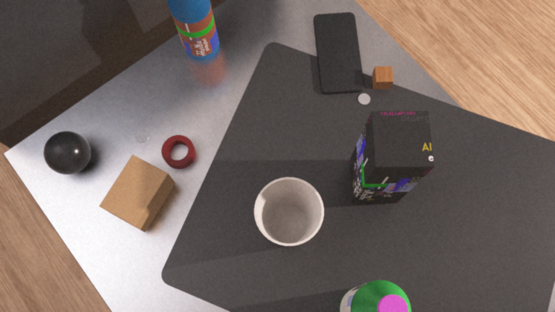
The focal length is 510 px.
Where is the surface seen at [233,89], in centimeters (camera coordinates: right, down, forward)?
(-7.2, -11.0, 84.2)

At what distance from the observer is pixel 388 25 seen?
1584 millimetres

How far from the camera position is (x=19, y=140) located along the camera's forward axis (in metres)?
0.926

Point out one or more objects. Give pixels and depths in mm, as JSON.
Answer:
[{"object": "block", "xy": [382, 77], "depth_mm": 815}, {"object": "cup", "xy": [288, 211], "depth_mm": 775}, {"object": "box", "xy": [391, 156], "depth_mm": 594}]

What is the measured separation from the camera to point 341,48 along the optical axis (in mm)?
853

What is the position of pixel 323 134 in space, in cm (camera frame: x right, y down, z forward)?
(7.3, -3.4, 81.6)

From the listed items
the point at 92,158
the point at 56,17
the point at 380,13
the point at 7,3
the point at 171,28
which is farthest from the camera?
the point at 380,13

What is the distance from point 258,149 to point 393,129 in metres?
0.266

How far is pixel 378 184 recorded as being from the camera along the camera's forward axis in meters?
0.667

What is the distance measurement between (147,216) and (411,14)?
1172 millimetres

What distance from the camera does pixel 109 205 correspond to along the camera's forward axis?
727 mm

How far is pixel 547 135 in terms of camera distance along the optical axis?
1.474m

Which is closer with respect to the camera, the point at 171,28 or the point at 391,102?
the point at 391,102

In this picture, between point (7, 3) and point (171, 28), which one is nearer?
point (7, 3)

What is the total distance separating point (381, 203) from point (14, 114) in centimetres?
62.6

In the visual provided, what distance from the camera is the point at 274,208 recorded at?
0.767 metres

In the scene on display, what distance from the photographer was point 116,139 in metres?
0.817

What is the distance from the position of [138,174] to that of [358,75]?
1.260 ft
